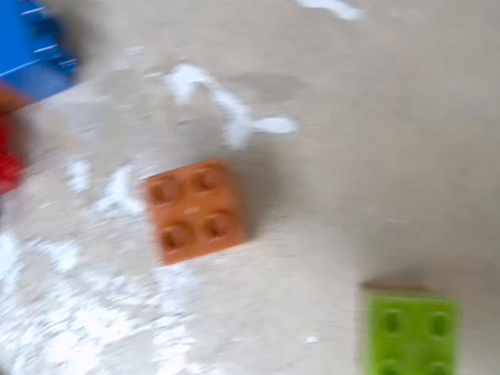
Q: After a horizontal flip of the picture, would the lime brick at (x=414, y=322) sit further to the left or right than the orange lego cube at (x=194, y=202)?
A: left
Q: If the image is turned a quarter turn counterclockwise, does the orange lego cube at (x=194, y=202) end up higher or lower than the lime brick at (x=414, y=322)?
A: lower
